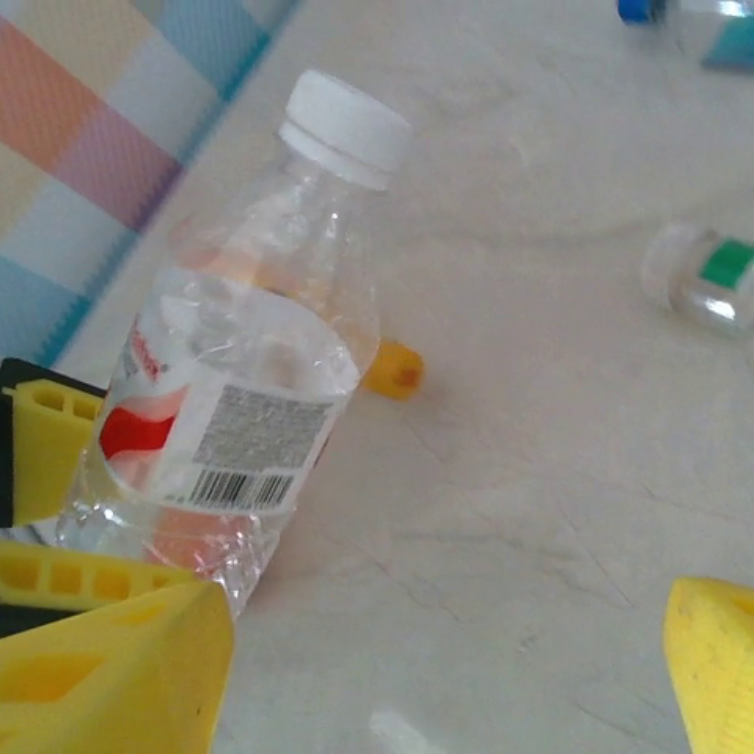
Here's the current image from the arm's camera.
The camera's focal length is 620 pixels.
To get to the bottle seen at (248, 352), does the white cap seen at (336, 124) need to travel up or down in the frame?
down

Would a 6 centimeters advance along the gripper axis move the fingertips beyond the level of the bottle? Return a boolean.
false

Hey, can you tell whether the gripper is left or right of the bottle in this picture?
right

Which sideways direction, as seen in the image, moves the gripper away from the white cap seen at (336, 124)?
right

